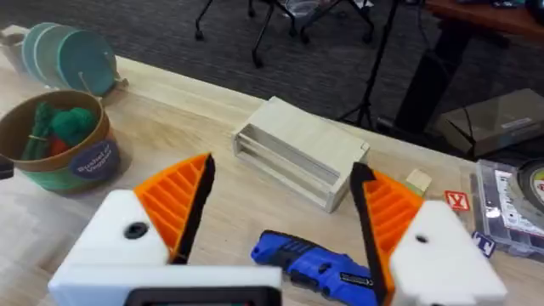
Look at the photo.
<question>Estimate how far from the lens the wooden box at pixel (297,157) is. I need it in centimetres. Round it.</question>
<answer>47</answer>
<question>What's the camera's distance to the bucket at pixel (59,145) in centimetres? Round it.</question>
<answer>45</answer>
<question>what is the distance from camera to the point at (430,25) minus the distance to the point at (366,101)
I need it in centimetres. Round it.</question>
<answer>95</answer>
